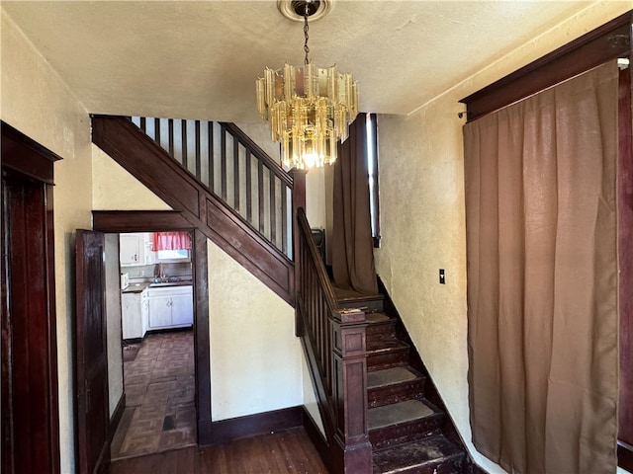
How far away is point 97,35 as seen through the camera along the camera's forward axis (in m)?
1.65

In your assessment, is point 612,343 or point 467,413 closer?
point 612,343

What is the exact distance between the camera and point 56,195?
2.09 m

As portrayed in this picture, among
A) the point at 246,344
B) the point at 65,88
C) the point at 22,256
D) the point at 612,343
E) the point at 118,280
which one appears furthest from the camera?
the point at 118,280

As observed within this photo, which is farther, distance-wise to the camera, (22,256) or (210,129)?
(210,129)

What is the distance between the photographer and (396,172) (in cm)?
321

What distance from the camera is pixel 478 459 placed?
2.35 meters

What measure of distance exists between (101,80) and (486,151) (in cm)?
234

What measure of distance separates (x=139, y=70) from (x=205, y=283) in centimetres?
173

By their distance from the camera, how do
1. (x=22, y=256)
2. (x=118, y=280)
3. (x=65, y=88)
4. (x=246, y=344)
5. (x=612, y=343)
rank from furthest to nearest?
(x=118, y=280) → (x=246, y=344) → (x=65, y=88) → (x=22, y=256) → (x=612, y=343)

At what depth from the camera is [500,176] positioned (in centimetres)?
199

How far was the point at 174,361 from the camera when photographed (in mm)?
5211

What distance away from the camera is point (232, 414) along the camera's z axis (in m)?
3.18

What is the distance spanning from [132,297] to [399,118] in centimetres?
541

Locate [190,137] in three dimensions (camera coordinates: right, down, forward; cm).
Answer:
(-127, -100, 357)

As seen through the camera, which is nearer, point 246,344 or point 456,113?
point 456,113

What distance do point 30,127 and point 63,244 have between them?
2.48 ft

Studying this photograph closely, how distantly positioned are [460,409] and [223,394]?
197 cm

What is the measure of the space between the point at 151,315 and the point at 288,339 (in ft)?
14.2

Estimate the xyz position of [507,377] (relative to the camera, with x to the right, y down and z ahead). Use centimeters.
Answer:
(106, 78, 198)

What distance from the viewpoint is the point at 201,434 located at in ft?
10.1

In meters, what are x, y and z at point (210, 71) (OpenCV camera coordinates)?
(-0.61, -0.95, 2.05)

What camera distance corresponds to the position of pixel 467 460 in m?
2.43
